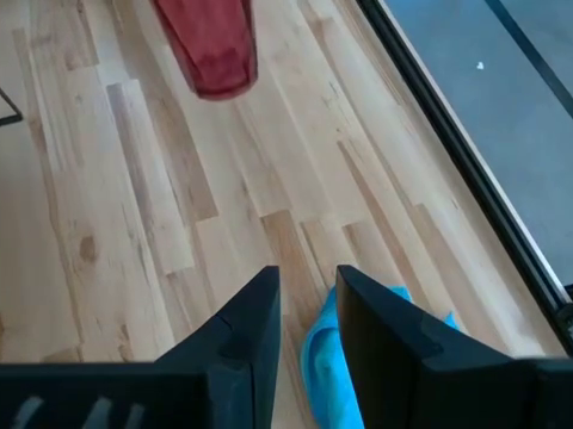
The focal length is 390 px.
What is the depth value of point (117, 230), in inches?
17.6
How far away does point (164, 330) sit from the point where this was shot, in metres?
0.413
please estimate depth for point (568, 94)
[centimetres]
179.3
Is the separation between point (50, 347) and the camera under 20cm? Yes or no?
No
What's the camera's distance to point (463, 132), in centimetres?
54.4
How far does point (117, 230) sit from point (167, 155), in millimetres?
114
